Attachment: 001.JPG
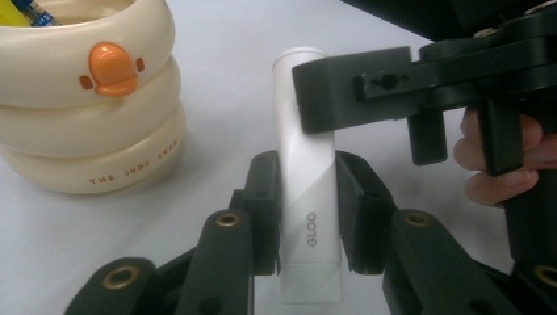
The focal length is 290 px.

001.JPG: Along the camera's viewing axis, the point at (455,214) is 8.2 inches out.
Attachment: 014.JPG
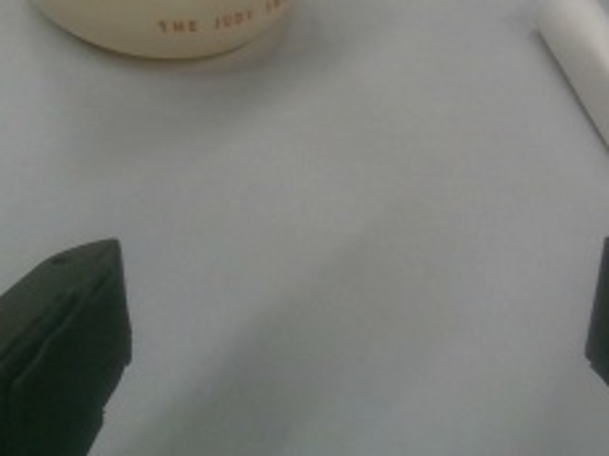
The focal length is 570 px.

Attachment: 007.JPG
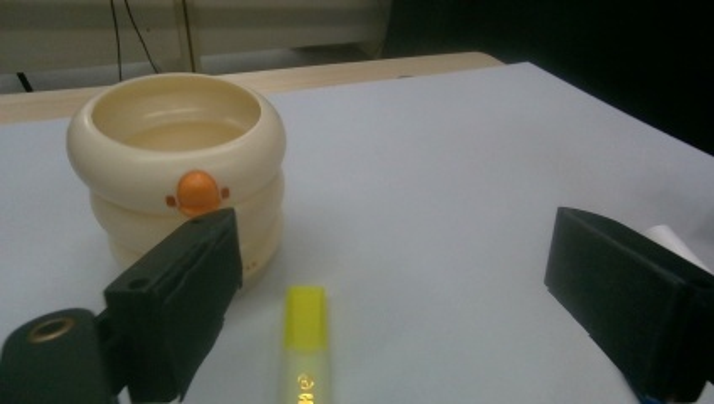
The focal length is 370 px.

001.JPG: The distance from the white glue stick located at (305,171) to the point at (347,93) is 1.0 inches.
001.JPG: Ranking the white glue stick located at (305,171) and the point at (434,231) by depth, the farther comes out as the white glue stick located at (305,171).
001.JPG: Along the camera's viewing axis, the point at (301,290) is 3.3 inches out.
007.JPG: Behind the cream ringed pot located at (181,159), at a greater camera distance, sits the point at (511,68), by 18.0 inches.
